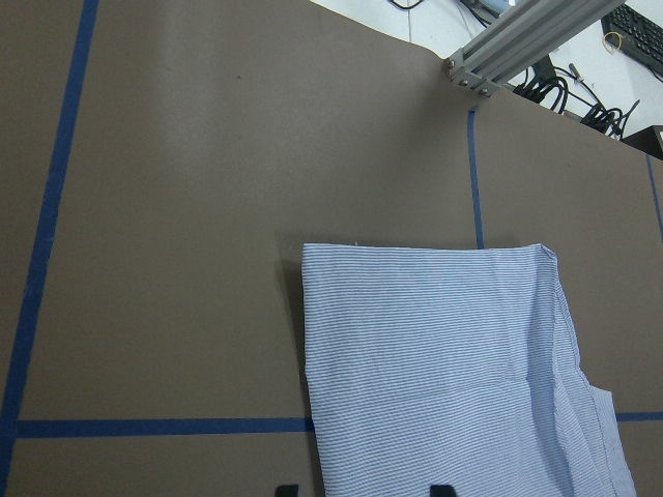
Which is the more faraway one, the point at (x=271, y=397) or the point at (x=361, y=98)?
point at (x=361, y=98)

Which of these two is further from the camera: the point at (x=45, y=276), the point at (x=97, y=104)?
point at (x=97, y=104)

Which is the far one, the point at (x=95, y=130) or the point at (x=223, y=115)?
point at (x=223, y=115)

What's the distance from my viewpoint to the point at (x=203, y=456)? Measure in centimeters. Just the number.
32.1

